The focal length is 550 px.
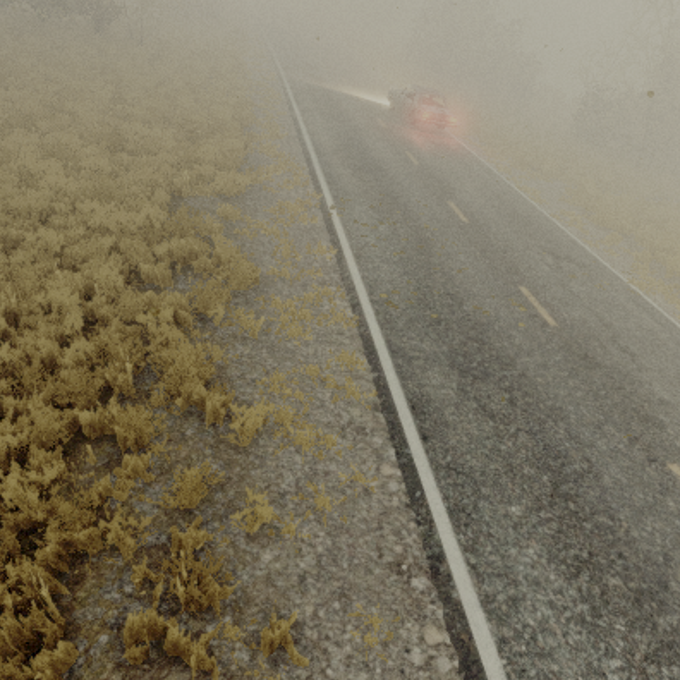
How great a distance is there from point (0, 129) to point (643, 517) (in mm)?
14777

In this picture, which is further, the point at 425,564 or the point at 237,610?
the point at 425,564

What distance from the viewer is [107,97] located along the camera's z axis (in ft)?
56.9

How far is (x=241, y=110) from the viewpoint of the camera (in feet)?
59.8

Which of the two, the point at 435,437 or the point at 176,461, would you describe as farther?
the point at 435,437

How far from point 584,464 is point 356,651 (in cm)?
404

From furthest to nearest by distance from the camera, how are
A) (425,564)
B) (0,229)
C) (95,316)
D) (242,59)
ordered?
(242,59) → (0,229) → (95,316) → (425,564)

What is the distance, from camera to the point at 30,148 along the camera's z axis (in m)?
11.7

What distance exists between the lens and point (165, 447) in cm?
619

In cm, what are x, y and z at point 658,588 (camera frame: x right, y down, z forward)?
(329, 257, 577)

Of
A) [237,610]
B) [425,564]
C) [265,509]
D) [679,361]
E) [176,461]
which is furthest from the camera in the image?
[679,361]

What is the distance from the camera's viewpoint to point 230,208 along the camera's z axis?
11860 mm

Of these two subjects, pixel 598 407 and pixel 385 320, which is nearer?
pixel 598 407

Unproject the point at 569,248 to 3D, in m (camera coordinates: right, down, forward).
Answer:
(6.07, -2.44, 14.84)

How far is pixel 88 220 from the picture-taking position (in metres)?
10.1

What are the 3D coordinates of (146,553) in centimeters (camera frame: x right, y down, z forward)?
(-181, 200, 506)

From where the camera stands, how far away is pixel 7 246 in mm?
9163

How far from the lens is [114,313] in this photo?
8.23 metres

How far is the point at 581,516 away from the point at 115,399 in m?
5.57

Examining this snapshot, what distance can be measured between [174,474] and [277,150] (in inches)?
548

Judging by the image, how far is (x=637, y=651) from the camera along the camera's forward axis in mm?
5128
